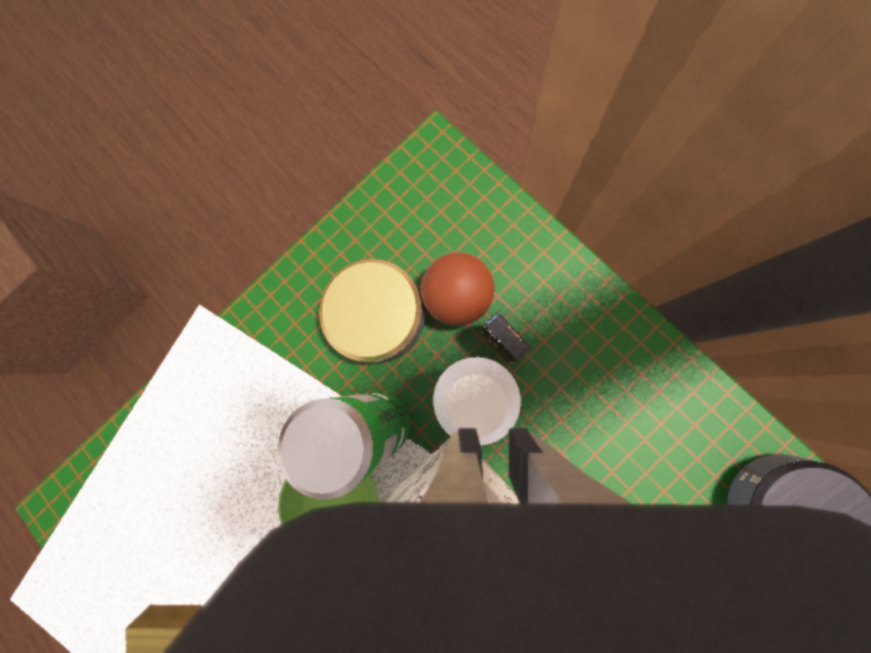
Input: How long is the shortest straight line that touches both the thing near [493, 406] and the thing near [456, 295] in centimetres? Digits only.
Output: 3.1
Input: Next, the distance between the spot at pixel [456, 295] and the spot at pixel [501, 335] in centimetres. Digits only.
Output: 4.4
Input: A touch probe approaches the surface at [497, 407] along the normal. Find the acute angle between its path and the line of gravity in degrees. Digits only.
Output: 0
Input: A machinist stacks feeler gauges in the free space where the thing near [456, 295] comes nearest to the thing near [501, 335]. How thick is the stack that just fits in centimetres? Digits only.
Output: 0.8
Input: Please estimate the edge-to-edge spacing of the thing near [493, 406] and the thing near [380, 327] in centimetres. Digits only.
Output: 4.2
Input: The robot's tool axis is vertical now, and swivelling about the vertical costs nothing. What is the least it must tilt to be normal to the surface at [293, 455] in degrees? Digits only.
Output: 0
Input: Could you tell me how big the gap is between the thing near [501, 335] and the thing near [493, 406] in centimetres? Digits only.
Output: 1.2
